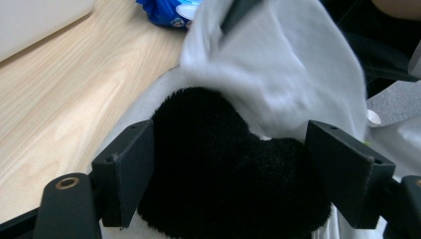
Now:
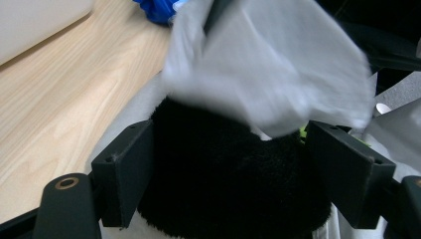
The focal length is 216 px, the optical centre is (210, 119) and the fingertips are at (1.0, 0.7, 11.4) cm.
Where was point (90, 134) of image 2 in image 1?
[92, 137]
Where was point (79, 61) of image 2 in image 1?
[80, 61]
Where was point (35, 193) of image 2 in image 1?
[35, 196]
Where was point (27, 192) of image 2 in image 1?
[27, 195]
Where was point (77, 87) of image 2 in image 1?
[79, 87]
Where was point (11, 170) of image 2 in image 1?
[10, 173]
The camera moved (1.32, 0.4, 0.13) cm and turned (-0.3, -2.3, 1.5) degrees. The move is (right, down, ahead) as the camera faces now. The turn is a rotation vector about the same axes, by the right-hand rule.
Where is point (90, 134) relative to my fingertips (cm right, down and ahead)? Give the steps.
Same point in image 1: (92, 137)
Lens distortion: small
With the camera's turn undone = (92, 137) rotated by (0.3, 2.3, -1.5) degrees = (104, 138)
Disparity in x = 104 − 90 = 14 px
Pixels from centre = 104 − 210 = -106 px
Depth = (focal length × move right − pixels from centre × move ahead) / disparity = (216 × 1.32 − (-106) × 0.13) / 14 = (285.12 − (-13.78)) / 14 = 298.9 / 14 = 21.3 cm
Right of the camera = (x − centre x) × depth / focal length = (90 − 210) × 21.3 / 216 = -11.8 cm
Down from the camera = (y − centre y) × depth / focal length = (134 − 119) × 21.3 / 216 = 1.5 cm
Offset = (right, down, depth) − fingertips = (-11.8, 1.5, 21.3) − (1.0, 0.7, 11.4) = (-12.8, 0.8, 9.9) cm
Would the fingertips close on that exact spot? no
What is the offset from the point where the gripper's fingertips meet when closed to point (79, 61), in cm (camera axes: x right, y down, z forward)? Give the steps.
Same point in image 1: (80, 61)
Lens distortion: small
With the camera's turn undone = (80, 61) rotated by (0.3, 2.3, -1.5) degrees = (90, 64)
Disparity in x = 90 − 79 = 11 px
Pixels from centre = 90 − 210 = -120 px
Depth = (focal length × move right − pixels from centre × move ahead) / disparity = (216 × 1.32 − (-120) × 0.13) / 11 = (285.12 − (-15.6)) / 11 = 300.72 / 11 = 27.3 cm
Right of the camera ≈ -16.6 cm
Down from the camera ≈ -7.5 cm
Offset = (right, down, depth) − fingertips = (-16.6, -7.5, 27.3) − (1.0, 0.7, 11.4) = (-17.6, -8.2, 15.9) cm
Would the fingertips close on that exact spot? no
